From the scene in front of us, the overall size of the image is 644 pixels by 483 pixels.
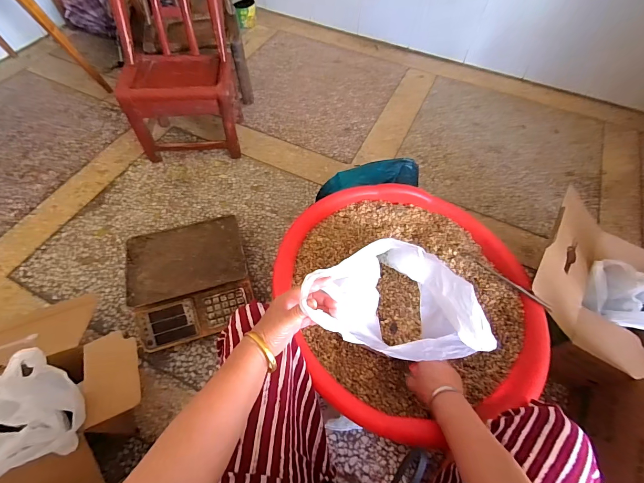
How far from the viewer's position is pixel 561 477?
1.346 feet

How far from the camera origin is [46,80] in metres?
1.601

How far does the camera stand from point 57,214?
3.936 feet

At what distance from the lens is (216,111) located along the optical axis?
1182mm

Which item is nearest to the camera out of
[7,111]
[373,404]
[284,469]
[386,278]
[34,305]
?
[284,469]

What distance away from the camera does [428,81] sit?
5.831 ft

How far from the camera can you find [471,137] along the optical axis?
1510mm

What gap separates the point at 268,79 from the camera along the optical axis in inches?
66.63

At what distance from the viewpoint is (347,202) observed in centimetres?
82.7

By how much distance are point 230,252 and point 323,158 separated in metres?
0.632

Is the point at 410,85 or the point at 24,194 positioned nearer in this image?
the point at 24,194

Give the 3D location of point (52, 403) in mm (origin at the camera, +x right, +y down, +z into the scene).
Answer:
(-516, 310, 616)

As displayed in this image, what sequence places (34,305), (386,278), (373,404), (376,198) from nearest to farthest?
(373,404) → (386,278) → (376,198) → (34,305)

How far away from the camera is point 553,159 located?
4.628 ft

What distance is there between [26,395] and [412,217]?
2.923ft

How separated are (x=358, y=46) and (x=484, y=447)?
2.072 metres

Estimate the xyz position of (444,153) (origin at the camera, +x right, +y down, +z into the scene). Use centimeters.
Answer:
(54.9, -39.6, 144.8)

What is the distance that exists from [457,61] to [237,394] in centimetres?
213.5

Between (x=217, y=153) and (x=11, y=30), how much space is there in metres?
1.408

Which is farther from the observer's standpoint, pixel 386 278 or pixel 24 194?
pixel 24 194

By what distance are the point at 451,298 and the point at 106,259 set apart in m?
1.143

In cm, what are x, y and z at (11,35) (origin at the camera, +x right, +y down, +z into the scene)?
(-162.9, -108.3, 169.2)

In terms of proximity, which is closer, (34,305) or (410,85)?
(34,305)
